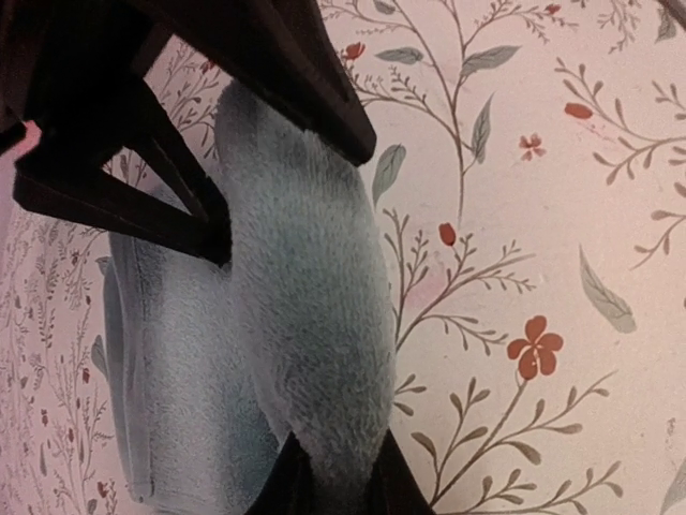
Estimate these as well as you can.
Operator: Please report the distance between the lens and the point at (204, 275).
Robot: 154 mm
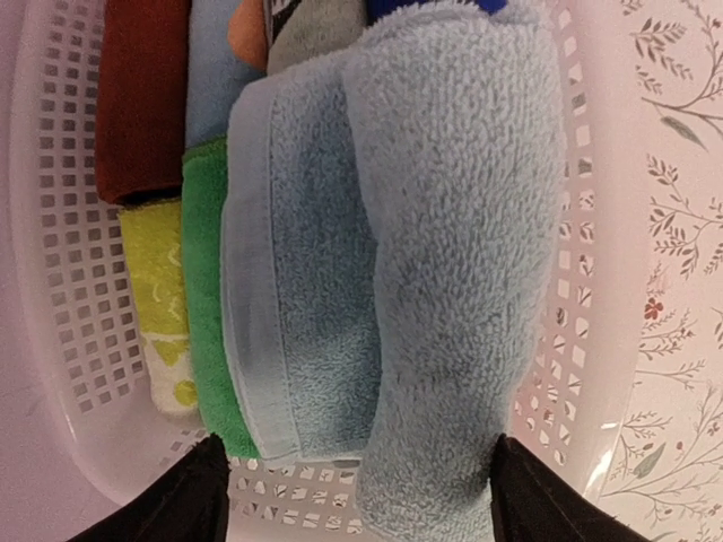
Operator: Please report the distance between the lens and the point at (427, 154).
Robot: 80 mm
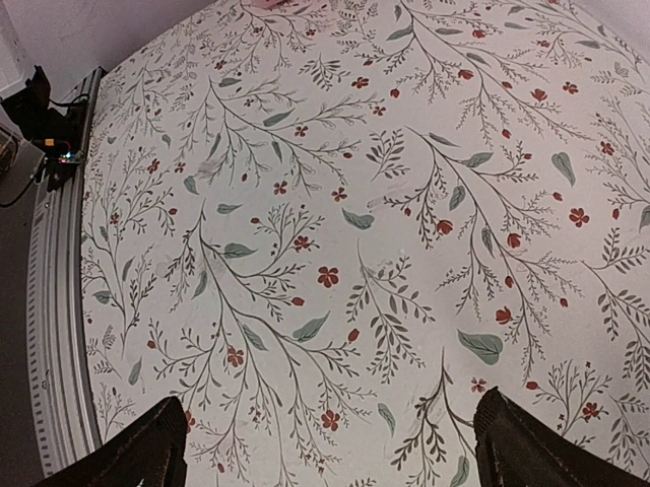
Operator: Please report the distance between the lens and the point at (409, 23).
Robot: 339 mm
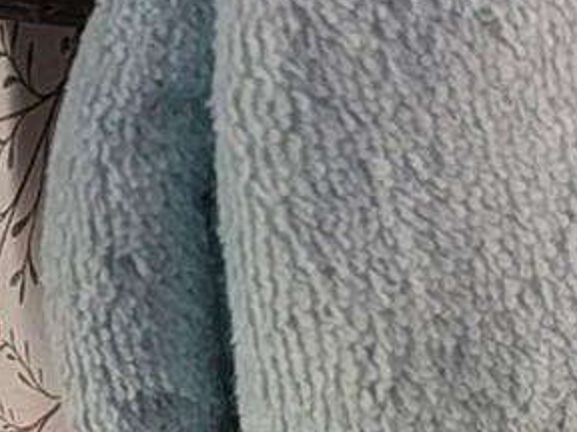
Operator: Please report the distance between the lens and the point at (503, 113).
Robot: 75 mm
